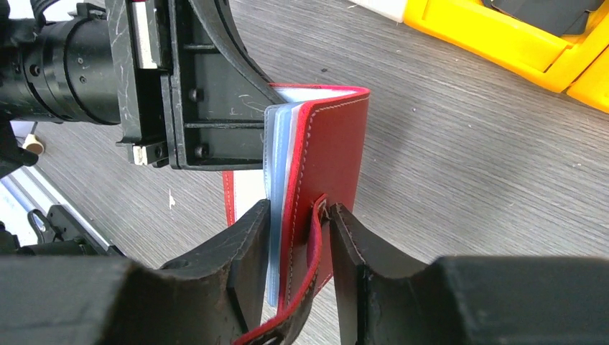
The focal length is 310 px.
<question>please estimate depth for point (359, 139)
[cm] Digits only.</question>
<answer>16.7</answer>
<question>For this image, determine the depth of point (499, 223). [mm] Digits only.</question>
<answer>229</answer>
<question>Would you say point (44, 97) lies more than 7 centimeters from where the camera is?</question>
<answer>Yes</answer>
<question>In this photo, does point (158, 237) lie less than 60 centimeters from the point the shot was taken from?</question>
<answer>Yes</answer>
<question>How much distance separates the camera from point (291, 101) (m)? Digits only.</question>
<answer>0.159</answer>
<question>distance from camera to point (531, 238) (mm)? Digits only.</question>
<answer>220</answer>
